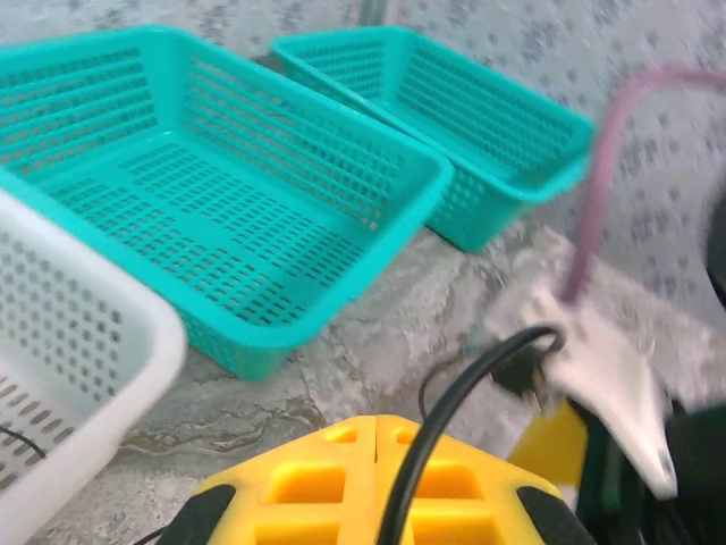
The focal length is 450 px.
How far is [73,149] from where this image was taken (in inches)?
16.18

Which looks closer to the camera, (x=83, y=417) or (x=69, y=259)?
(x=69, y=259)

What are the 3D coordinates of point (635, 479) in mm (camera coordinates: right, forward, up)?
(88, 144, -68)

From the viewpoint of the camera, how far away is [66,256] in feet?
0.738

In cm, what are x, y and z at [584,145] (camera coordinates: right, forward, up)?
(26.1, 53.3, 15.3)

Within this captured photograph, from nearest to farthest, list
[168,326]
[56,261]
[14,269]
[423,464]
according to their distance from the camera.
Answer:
[423,464], [168,326], [56,261], [14,269]

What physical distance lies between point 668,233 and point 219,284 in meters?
0.520

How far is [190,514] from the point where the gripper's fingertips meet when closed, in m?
0.044

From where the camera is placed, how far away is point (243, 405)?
30.0 cm

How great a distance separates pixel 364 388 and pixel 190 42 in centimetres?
38.1

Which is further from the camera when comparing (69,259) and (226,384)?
(226,384)

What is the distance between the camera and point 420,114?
66.0cm

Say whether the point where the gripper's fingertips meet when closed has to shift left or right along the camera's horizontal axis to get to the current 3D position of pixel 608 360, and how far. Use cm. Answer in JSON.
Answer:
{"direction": "right", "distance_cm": 8.4}

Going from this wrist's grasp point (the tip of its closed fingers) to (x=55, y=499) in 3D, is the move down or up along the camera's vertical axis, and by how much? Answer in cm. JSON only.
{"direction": "down", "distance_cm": 4.2}

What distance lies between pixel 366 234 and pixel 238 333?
0.246 m

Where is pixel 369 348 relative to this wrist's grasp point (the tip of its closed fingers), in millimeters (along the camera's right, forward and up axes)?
(-1, 264, -25)

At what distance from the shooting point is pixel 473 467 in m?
0.068

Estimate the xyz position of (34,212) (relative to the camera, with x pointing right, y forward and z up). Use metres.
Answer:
(-0.179, 0.236, 0.032)

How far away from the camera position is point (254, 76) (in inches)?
16.91

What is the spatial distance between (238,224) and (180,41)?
0.663 feet

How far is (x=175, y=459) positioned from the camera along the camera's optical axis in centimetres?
26.6

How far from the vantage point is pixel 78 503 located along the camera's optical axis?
239mm

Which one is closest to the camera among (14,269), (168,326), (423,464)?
(423,464)

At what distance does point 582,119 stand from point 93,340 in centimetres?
55.3

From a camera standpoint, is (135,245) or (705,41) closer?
(135,245)

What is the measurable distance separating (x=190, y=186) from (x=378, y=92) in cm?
34.5

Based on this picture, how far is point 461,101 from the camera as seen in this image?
619 millimetres
